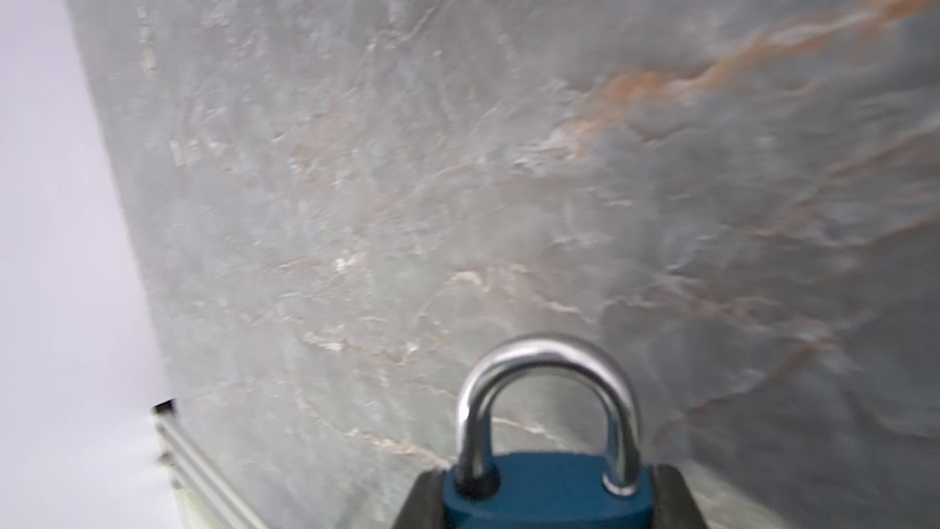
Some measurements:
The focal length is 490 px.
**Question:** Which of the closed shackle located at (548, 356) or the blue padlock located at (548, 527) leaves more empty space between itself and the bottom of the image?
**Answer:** The closed shackle.

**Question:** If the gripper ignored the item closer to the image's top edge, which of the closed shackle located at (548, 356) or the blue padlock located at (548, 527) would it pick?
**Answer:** The blue padlock.

